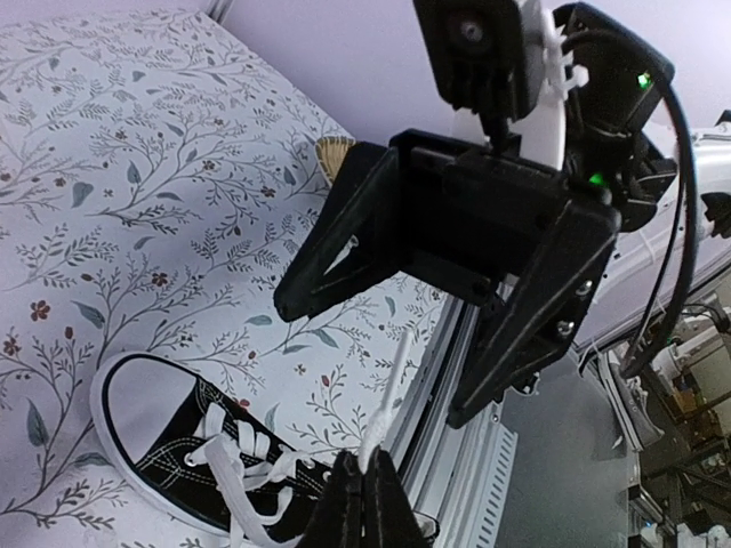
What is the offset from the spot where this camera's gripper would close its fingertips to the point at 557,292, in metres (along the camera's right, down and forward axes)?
(0.056, -0.045, 0.010)

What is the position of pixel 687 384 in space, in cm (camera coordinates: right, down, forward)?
(360.2, 128.0, 314.7)

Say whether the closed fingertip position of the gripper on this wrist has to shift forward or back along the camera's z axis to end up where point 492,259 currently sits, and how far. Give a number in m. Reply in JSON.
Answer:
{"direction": "forward", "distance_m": 0.072}

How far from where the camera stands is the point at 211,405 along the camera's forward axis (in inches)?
8.55

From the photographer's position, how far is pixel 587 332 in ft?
2.240

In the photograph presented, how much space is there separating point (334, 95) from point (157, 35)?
1.087 ft

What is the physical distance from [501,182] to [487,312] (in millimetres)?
453

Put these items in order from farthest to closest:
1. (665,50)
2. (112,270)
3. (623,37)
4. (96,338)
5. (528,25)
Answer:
(665,50) > (112,270) > (96,338) > (623,37) > (528,25)

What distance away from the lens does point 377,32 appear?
1.892 ft

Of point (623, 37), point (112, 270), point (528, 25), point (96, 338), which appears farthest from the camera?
point (112, 270)

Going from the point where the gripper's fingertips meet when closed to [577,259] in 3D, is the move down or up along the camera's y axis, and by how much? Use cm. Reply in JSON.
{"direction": "up", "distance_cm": 5.5}

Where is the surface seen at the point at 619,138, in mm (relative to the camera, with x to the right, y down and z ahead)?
(148, -75, 182)

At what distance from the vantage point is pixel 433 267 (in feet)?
0.596

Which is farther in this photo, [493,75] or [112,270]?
[112,270]

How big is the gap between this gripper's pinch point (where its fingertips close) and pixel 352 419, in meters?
0.248

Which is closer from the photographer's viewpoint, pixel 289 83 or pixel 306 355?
pixel 306 355

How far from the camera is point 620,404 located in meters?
0.659

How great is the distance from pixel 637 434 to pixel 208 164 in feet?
2.884

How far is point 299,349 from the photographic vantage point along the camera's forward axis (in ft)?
1.110

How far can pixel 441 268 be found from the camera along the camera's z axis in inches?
7.05

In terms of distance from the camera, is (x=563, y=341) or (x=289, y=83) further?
(x=289, y=83)

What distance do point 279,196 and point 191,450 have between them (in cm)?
30.6

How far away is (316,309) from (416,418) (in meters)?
0.267

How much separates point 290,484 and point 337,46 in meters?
0.663

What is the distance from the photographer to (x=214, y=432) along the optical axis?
20.9 cm

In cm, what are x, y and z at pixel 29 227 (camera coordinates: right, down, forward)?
(-27.1, -3.3, 23.6)

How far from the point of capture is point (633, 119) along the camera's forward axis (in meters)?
0.165
